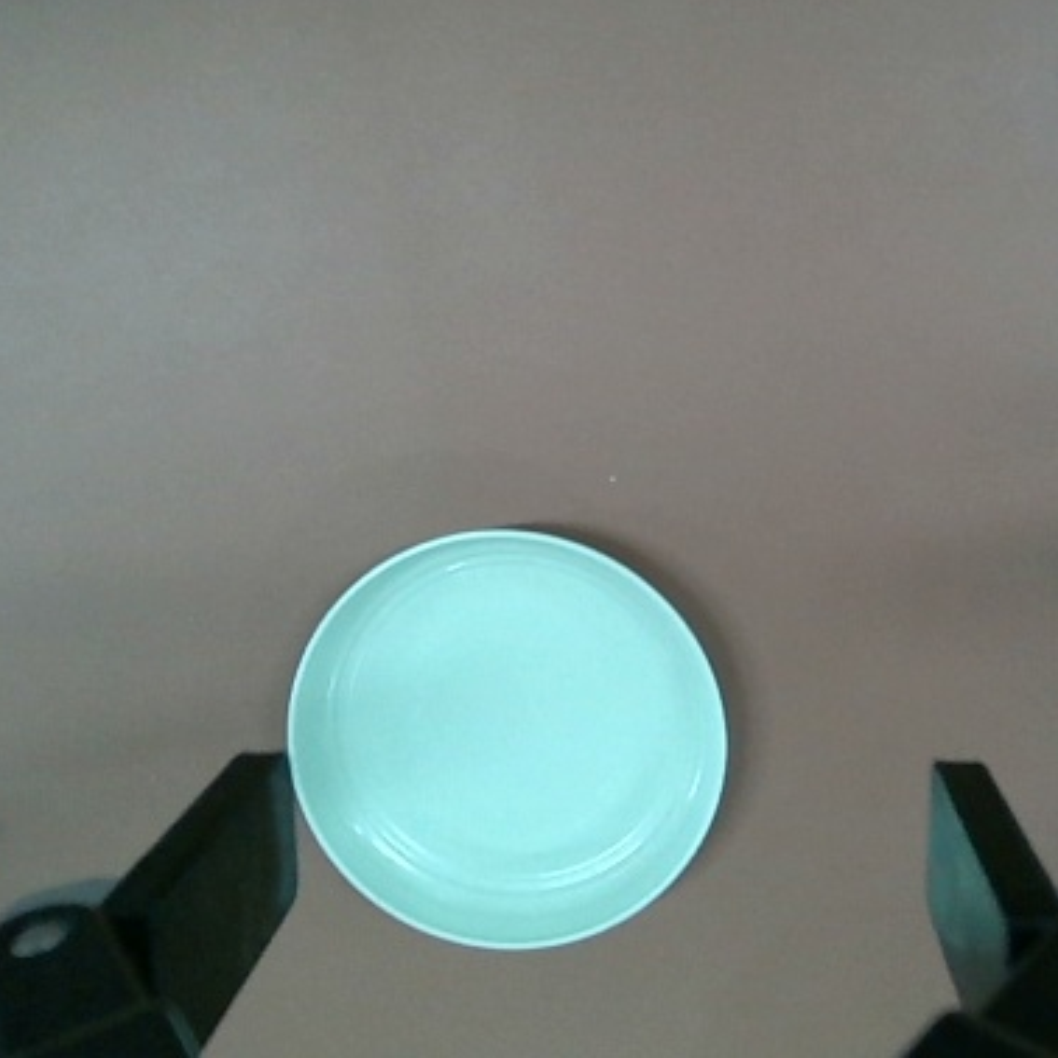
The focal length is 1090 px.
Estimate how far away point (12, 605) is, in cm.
51.5
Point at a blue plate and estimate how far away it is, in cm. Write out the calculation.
Position in the image: (508, 743)
Edge pixels: (289, 740), (726, 740)
Apparent span = 726 - 289 = 437 px
Physical span: about 20.0 cm
Depth = focal length * physical span / apparent span = 1090 * 20.0 / 437 = 49.9 cm
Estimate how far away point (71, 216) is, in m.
0.492
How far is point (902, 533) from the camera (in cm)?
49.5
